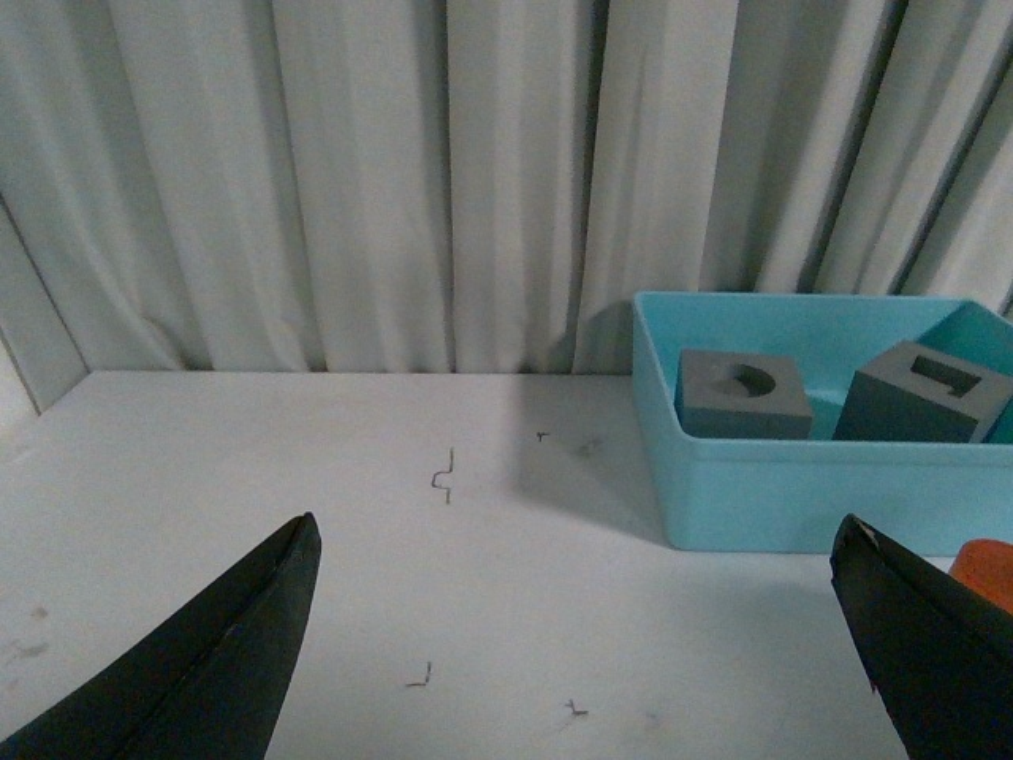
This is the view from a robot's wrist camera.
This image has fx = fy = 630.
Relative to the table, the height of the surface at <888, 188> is 20 centimeters.
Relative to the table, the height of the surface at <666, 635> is 0 centimeters.
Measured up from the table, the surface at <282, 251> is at 13 centimeters.
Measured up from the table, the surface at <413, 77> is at 28 centimeters.
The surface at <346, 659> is 0 centimeters above the table.
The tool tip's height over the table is 27 centimeters.
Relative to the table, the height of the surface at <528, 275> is 11 centimeters.
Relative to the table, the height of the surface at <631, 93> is 27 centimeters.
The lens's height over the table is 34 centimeters.
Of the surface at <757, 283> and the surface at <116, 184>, the surface at <757, 283> is lower.
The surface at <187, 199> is 19 centimeters above the table.
